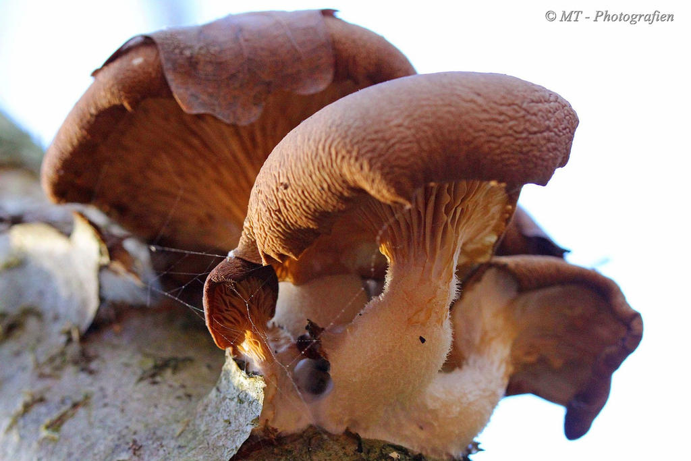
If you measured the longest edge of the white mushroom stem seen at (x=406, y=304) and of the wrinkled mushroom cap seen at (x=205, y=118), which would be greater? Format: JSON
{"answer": "wrinkled mushroom cap"}
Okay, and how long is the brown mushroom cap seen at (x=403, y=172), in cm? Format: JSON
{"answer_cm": 5.8}
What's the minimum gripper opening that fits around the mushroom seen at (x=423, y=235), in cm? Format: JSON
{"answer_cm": 6.9}
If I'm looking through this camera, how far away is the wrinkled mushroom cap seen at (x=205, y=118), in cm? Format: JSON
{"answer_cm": 13.6}
